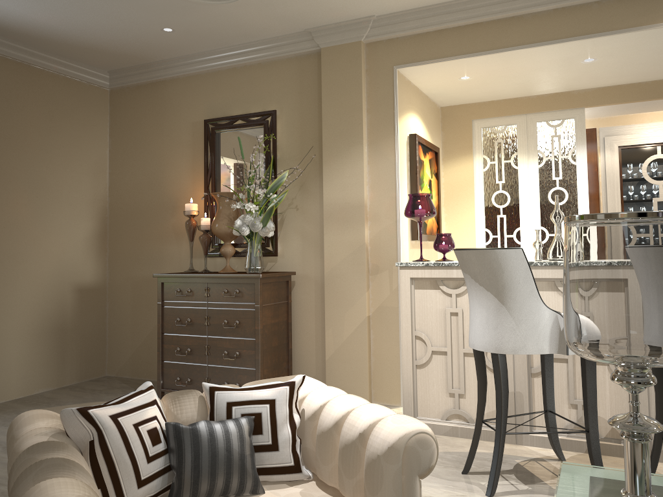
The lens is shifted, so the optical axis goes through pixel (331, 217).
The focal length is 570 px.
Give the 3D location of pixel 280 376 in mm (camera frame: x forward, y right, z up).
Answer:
(3579, -317, -990)

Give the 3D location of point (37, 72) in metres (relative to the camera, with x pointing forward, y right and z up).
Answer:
(4.01, -2.06, 1.02)

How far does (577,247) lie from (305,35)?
3036 mm

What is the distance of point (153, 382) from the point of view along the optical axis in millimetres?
4212

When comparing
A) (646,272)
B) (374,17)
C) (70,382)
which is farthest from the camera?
(70,382)

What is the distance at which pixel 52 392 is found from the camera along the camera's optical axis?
3937 millimetres

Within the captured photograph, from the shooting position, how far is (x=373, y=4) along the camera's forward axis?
11.1 ft

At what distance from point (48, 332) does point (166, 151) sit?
1.53 metres

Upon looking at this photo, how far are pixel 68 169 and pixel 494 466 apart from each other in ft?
11.5

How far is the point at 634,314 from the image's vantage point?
1.04 meters

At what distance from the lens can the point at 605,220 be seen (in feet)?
3.54

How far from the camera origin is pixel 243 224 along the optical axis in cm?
347

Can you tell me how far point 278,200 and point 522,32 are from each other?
5.71ft

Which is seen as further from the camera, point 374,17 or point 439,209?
point 439,209

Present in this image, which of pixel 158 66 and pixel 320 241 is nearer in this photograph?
pixel 320 241

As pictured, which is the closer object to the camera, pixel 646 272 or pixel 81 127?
pixel 646 272

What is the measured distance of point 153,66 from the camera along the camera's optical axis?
437cm

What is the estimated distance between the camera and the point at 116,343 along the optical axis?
444 cm

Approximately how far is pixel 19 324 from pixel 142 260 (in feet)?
3.05

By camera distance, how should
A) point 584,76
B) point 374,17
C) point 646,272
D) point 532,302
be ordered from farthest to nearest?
point 584,76
point 374,17
point 532,302
point 646,272

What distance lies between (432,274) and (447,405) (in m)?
0.67

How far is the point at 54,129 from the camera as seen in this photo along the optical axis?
412 cm

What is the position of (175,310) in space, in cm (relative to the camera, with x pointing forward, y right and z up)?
(365, -99, -59)
